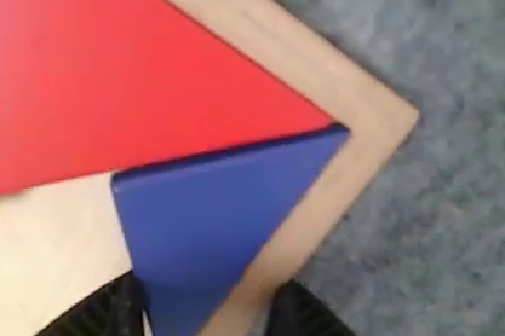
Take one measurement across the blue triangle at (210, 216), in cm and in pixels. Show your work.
Actual span: about 3.1 cm
Edges: (146, 167), (257, 252)
Apparent span = sqrt((257 - 146)^2 + (252 - 167)^2) = 140 px
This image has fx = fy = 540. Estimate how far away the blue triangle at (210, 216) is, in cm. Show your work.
Distance from the camera = focal length * actual span / apparent span = 540 * 3.1 / 140 = 12.0 cm
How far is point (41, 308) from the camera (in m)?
0.13
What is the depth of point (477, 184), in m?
0.12
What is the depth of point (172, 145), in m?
0.11
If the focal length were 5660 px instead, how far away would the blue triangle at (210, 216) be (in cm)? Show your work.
Distance from the camera = focal length * actual span / apparent span = 5660 * 3.1 / 140 = 125.3 cm
